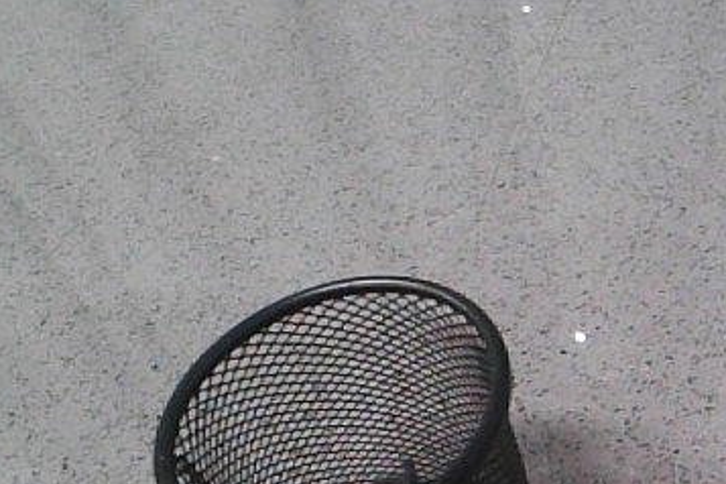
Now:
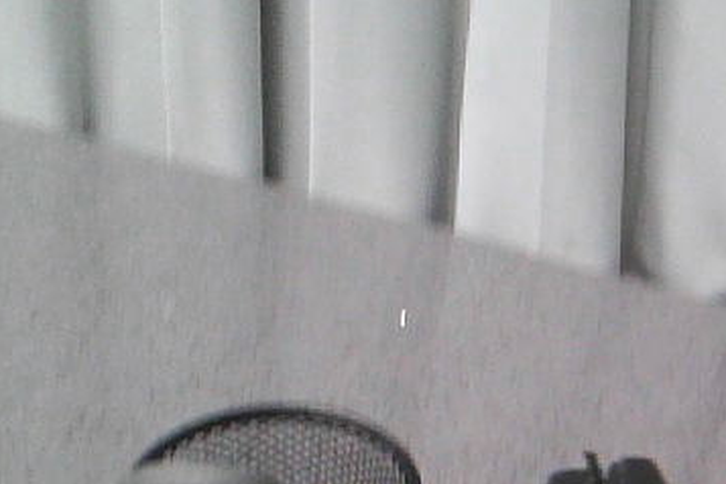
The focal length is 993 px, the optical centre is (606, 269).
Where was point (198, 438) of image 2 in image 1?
[236, 354]
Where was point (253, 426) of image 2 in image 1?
[293, 311]
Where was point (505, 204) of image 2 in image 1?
out of view
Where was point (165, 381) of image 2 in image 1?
[236, 238]
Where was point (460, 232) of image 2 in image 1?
out of view
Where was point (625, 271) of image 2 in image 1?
out of view
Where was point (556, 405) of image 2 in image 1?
[660, 147]
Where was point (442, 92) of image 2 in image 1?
out of view
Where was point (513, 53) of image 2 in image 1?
out of view
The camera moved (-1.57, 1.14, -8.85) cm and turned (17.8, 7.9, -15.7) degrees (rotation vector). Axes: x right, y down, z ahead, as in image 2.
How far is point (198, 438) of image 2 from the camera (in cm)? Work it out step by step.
In image 1: (236, 354)
Lens distortion: small
Without the rotation = (236, 354) rotated by (-17.8, -7.9, 15.7) degrees = (-15, 555)
Shift in x = -15 - 198 = -213 px
Pixels from centre = -15 - 606 = -621 px
Depth = (focal length * move right - pixels from centre * move ahead) / shift = (993 * (-1.57) - (-621) * (-8.85)) / (-213) = (-1559.01 - 5495.85) / (-213) = -7054.86 / (-213) = 33.1 cm
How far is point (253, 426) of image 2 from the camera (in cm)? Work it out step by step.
In image 1: (293, 311)
Lens distortion: small
Without the rotation = (293, 311) rotated by (-17.8, -7.9, 15.7) degrees = (70, 523)
Shift in x = 70 - 253 = -183 px
Pixels from centre = 70 - 606 = -536 px
Depth = (focal length * move right - pixels from centre * move ahead) / shift = (993 * (-1.57) - (-536) * (-8.85)) / (-183) = (-1559.01 - 4743.6) / (-183) = -6302.61 / (-183) = 34.4 cm
